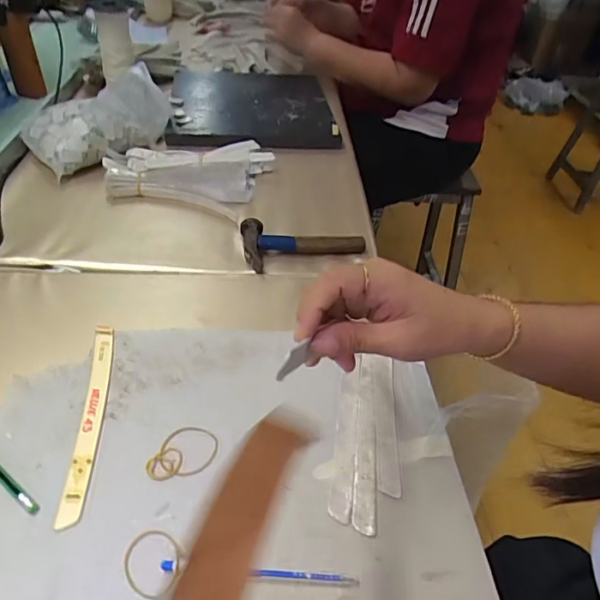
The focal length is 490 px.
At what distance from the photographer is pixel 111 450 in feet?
1.367

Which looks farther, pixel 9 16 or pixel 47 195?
pixel 9 16

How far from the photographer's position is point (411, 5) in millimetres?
932

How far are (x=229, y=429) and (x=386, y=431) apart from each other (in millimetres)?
140

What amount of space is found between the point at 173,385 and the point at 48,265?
0.241 m

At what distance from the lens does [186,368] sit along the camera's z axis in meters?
0.486

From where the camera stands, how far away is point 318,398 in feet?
1.506

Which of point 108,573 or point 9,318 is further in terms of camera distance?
point 9,318

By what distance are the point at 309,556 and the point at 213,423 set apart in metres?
0.138

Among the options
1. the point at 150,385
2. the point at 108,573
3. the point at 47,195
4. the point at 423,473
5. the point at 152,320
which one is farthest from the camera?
the point at 47,195

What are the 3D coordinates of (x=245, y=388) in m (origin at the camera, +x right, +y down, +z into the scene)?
(-0.052, 0.084, 0.468)

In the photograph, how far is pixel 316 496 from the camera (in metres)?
0.398

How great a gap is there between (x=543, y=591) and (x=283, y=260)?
16.94 inches

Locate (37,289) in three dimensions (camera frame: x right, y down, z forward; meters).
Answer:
(-0.292, -0.012, 0.548)

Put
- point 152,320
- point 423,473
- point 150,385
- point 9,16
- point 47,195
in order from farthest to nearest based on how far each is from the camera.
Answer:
point 9,16 > point 47,195 > point 152,320 > point 150,385 > point 423,473

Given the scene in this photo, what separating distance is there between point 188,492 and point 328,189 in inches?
20.52

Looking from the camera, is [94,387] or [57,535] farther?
[94,387]

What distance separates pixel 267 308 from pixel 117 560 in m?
0.288

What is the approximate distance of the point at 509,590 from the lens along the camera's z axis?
15.92 inches

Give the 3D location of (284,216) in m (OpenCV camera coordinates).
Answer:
(-0.023, -0.121, 0.714)

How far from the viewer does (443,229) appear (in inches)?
62.78

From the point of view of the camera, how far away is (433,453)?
42.9 centimetres

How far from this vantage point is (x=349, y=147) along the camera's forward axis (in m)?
0.858
